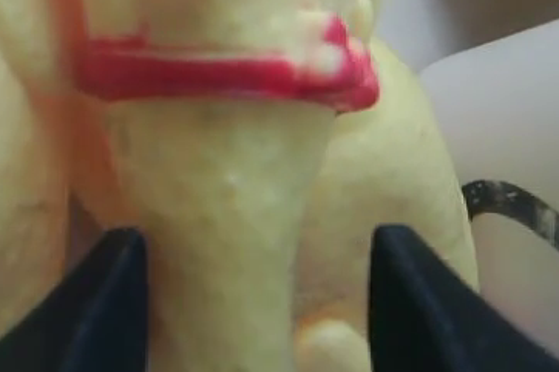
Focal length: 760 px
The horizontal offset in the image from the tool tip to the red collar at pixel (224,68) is 6 mm to the left.
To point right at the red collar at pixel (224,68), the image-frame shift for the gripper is up.
